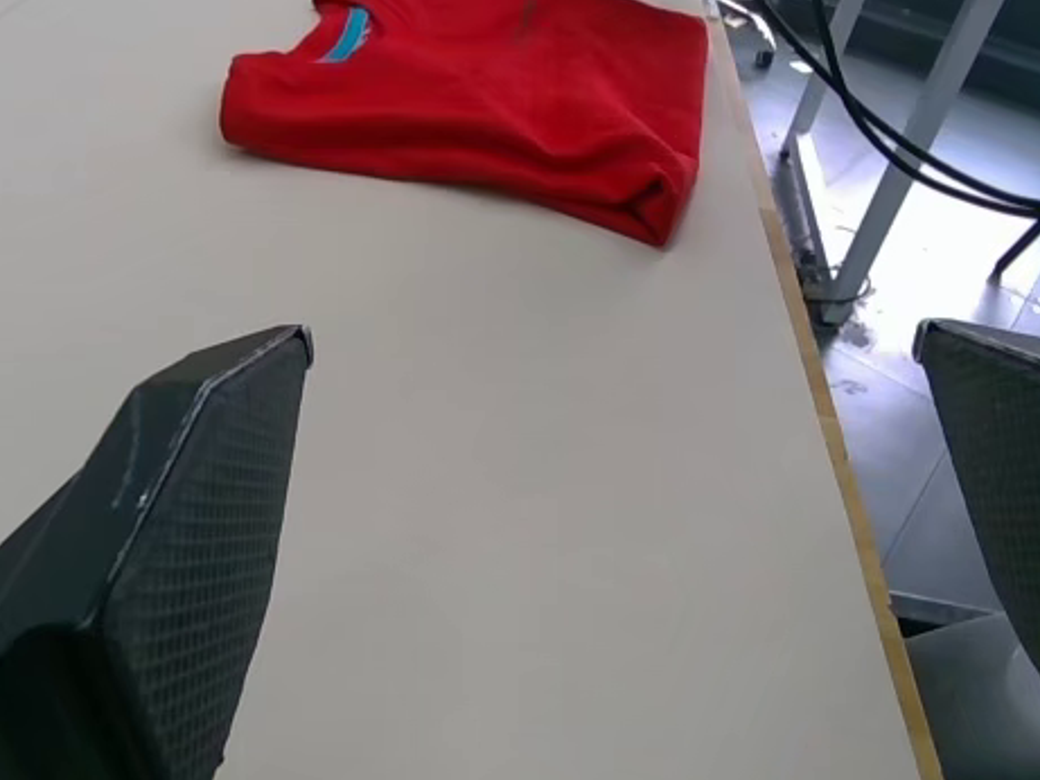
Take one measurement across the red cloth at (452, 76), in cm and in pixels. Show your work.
Real size ≈ 20.8 cm
Edges: (301, 42), (698, 132)
Size in the image = sqrt((698 - 301)^2 + (132 - 42)^2) = 407 px
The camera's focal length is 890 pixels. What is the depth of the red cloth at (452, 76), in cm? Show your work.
Depth = focal length * real size / size in the image = 890 * 20.8 / 407 = 45.5 cm
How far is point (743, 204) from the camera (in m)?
0.403
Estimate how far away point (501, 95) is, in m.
0.431
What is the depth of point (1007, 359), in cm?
8.4
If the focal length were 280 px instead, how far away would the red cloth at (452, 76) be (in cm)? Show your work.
Depth = focal length * real size / size in the image = 280 * 20.8 / 407 = 14.3 cm
